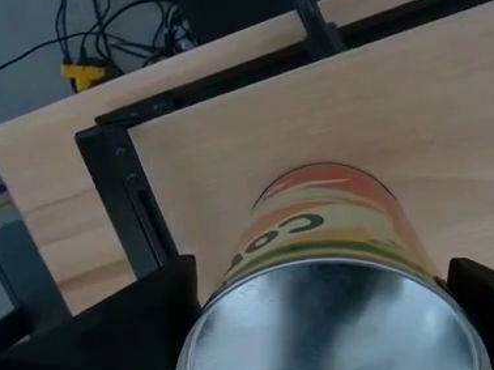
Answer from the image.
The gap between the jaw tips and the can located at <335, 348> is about 2.0 cm.
